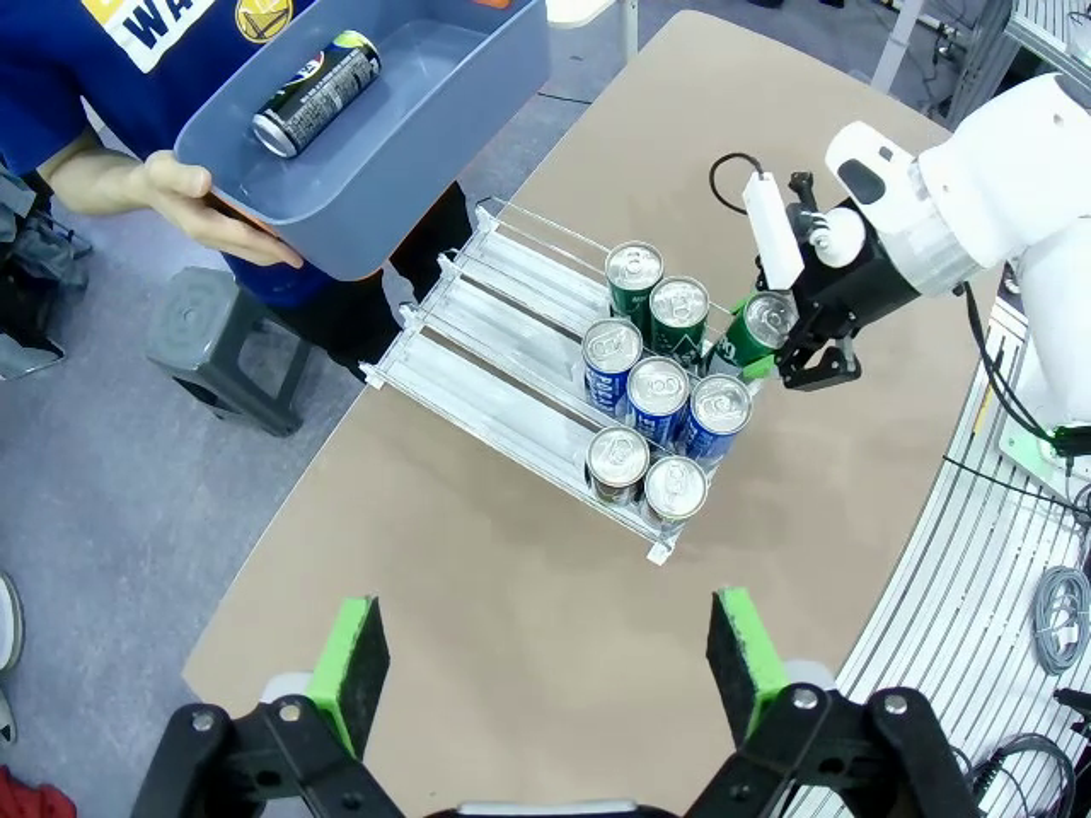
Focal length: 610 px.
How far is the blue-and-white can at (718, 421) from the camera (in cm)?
50.1
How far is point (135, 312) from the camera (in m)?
1.818
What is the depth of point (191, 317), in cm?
129.4
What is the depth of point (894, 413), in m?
0.607
